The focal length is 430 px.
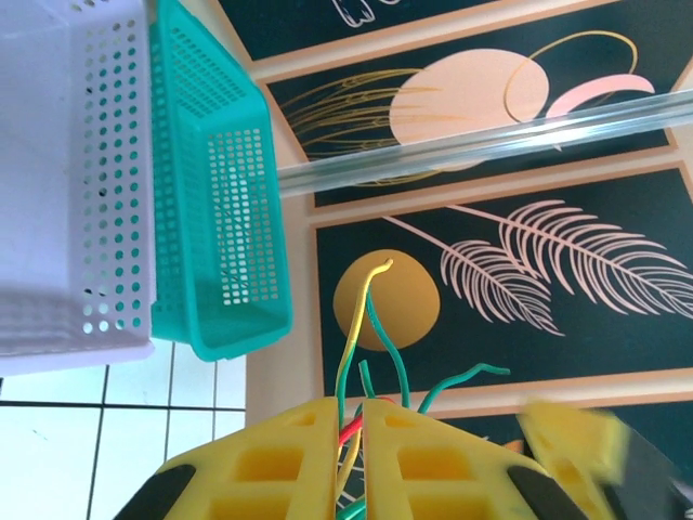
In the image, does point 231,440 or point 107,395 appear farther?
point 107,395

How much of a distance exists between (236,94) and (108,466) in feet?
1.532

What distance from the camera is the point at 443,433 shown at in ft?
0.243

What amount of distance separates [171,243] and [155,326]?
0.250 feet

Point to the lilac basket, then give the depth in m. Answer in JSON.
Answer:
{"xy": [66, 161], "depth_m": 0.384}

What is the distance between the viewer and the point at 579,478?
0.162 metres

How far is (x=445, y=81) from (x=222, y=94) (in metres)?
0.325

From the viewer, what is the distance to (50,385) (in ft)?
1.119

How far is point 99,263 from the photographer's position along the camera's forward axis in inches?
14.36

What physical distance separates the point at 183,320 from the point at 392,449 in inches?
13.10

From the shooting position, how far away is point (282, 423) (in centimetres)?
7.8

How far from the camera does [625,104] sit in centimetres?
70.0

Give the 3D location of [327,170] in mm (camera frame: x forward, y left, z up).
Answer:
(814, 32, 174)

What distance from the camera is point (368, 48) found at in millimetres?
572

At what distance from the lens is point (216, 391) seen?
0.584 m

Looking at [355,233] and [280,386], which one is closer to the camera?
[280,386]

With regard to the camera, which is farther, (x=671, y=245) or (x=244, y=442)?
(x=671, y=245)

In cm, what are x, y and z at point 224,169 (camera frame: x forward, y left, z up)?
(62.6, 17.5, 13.6)

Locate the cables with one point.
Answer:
(341, 387)
